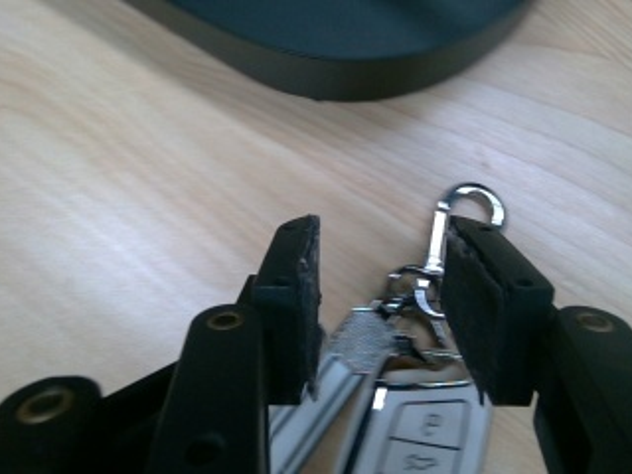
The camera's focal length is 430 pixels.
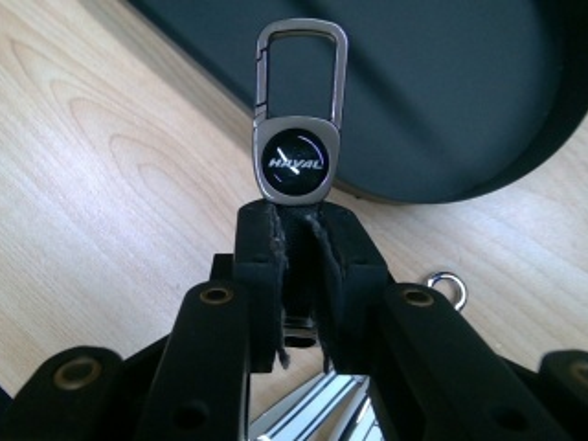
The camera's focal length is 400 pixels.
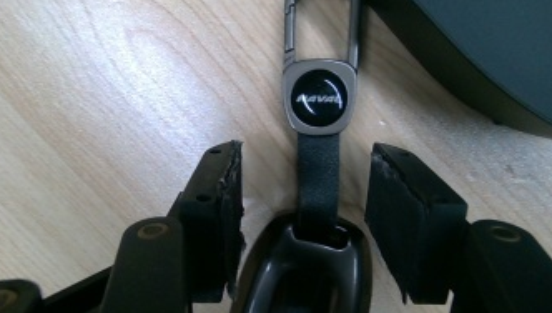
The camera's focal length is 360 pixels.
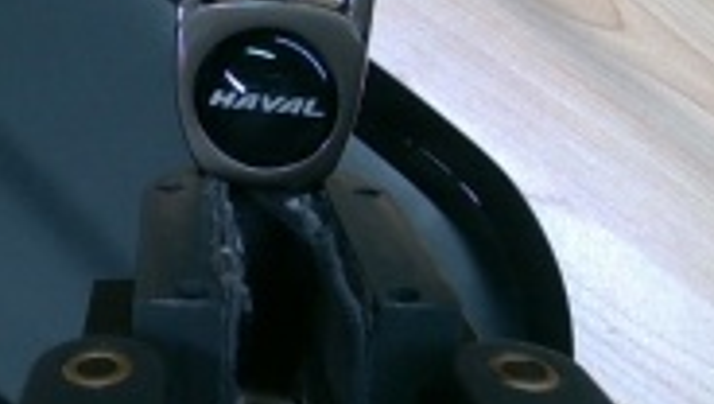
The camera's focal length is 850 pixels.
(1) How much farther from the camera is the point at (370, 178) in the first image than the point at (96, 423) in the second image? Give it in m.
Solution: 0.093
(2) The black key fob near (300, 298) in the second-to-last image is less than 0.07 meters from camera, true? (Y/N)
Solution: N
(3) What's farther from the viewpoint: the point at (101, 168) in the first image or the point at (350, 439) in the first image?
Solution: point at (101, 168) in the first image
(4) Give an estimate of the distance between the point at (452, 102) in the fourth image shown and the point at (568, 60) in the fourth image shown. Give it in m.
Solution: 0.043
